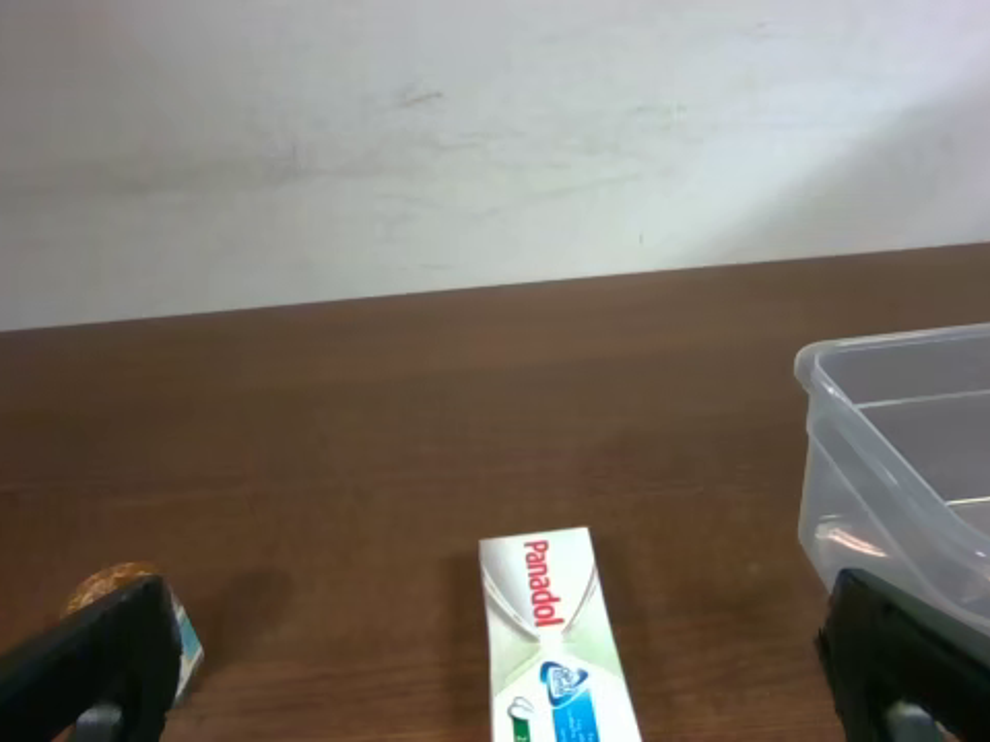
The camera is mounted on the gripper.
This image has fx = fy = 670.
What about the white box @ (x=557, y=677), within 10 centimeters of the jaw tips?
no
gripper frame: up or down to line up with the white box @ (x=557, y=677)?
down
